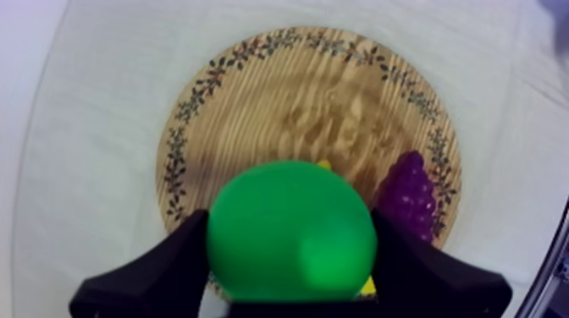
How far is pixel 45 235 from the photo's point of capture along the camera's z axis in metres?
0.371

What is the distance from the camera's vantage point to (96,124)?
0.356 meters

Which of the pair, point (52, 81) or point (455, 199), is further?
point (52, 81)

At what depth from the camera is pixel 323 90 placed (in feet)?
1.094

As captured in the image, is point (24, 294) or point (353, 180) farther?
point (24, 294)

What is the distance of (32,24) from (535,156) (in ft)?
2.346

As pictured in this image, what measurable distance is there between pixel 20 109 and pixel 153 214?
0.891 ft

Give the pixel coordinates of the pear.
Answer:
(292,230)

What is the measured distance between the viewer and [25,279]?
1.250ft

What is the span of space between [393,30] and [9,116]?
0.539 metres

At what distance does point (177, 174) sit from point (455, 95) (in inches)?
12.42

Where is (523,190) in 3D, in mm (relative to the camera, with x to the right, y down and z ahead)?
(290, 36, 318)

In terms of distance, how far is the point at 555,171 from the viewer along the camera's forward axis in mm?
310

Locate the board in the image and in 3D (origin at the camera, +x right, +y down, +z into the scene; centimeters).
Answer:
[253,118], at (-3.2, -4.4, 33.8)

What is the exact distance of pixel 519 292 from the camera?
325 millimetres

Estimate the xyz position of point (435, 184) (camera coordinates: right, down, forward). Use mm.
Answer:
(162, 25, 324)

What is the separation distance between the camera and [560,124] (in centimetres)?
30.5

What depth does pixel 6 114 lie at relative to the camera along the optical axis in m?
0.361
